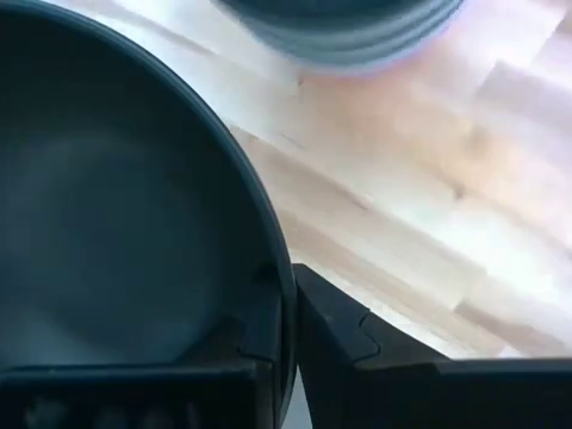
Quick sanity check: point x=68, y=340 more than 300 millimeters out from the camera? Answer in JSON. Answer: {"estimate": false}
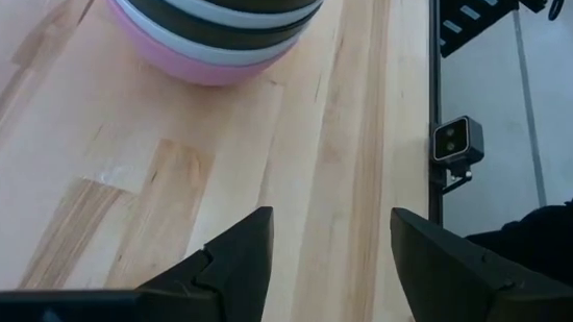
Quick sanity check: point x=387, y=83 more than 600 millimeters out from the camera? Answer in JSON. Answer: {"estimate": false}
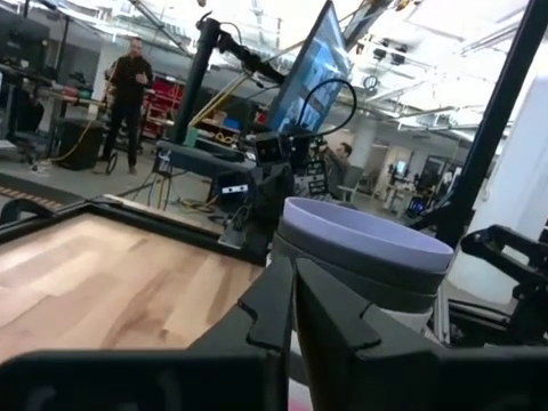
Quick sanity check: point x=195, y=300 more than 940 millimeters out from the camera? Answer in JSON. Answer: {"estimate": false}
